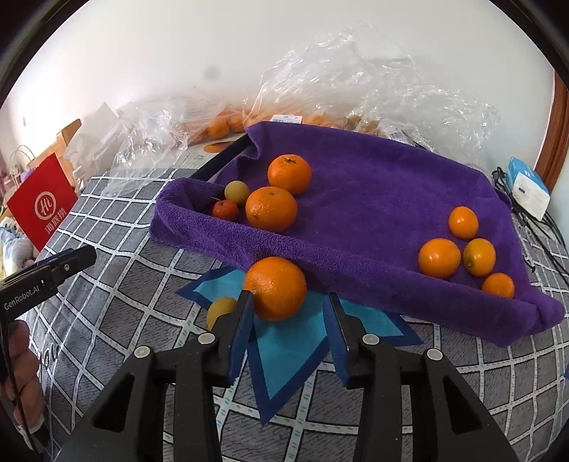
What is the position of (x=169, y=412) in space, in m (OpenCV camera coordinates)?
(-0.072, 0.103, 0.087)

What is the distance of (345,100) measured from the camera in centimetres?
30.6

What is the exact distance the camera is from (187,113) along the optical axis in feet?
0.957

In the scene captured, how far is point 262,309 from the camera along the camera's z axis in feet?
0.382

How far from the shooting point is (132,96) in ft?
1.297

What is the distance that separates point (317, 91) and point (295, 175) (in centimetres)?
23.2

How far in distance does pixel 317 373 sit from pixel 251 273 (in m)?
0.071

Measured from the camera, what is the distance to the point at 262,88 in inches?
12.35

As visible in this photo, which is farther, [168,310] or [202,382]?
[168,310]

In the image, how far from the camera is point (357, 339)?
77mm

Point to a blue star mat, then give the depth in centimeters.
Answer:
(292, 341), 12.6 centimeters

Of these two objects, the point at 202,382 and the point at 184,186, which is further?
the point at 184,186

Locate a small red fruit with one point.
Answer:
(225, 209)

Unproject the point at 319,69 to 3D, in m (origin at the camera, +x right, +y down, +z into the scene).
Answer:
(0.051, -0.288, 0.279)

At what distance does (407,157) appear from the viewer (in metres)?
0.236

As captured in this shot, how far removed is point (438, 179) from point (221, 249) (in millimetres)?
268

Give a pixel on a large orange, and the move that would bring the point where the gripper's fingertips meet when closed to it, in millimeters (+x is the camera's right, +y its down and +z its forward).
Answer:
(275, 288), offset (-8, -12, -15)

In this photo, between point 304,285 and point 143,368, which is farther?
point 304,285

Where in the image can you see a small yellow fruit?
[220,309]

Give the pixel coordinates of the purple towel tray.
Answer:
[373,199]

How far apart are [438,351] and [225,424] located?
0.375 feet

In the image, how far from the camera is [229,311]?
0.116m
